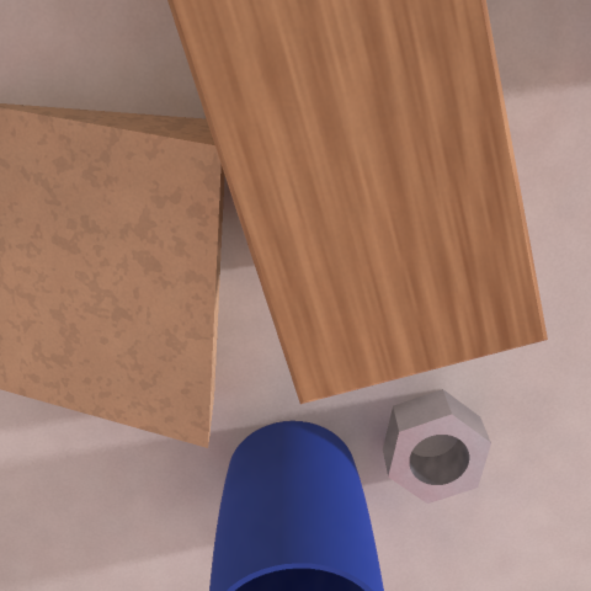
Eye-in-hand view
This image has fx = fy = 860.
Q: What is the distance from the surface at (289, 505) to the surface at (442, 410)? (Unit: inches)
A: Approx. 2.1 inches
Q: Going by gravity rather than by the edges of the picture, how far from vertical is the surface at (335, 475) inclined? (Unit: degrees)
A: Approx. 3 deg
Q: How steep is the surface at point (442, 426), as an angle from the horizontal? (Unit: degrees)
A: Approx. 0 deg
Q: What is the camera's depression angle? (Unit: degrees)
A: Approx. 66 deg
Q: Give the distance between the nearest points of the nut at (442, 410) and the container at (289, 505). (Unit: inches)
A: Approx. 0.3 inches
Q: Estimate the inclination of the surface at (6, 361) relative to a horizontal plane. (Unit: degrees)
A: Approx. 22 deg
